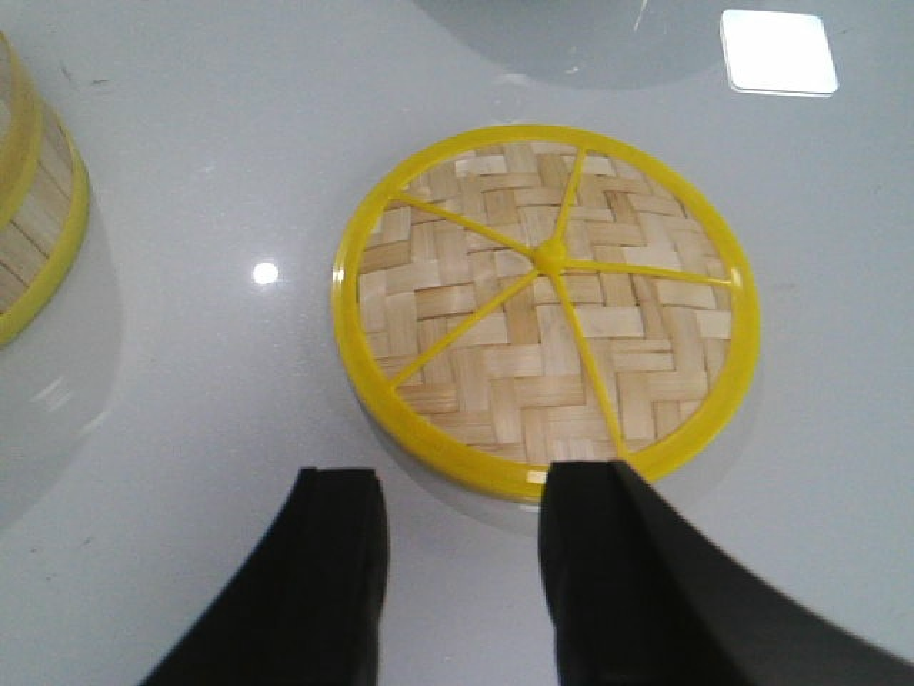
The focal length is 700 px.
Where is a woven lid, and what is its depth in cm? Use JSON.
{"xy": [544, 299], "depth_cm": 34.4}
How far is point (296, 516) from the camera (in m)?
0.097
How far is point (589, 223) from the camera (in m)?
0.369
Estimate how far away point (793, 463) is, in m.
0.351
